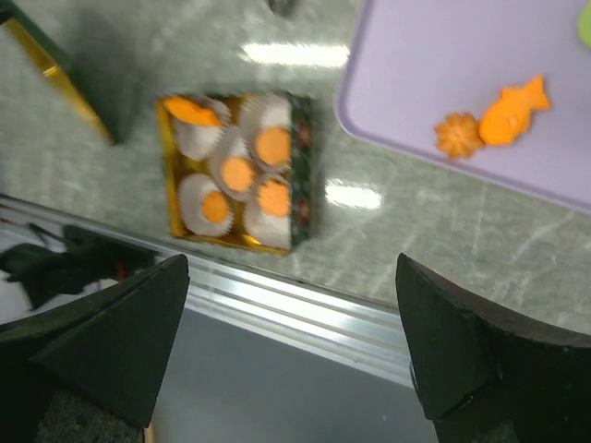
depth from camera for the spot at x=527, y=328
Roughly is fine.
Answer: 8 centimeters
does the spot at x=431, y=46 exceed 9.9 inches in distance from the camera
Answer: yes
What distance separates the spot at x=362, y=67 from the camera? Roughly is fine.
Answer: 36 centimeters
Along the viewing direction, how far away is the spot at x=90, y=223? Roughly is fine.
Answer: 59 centimeters
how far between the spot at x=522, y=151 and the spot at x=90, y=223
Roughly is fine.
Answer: 61 centimeters
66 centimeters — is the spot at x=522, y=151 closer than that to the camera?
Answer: yes
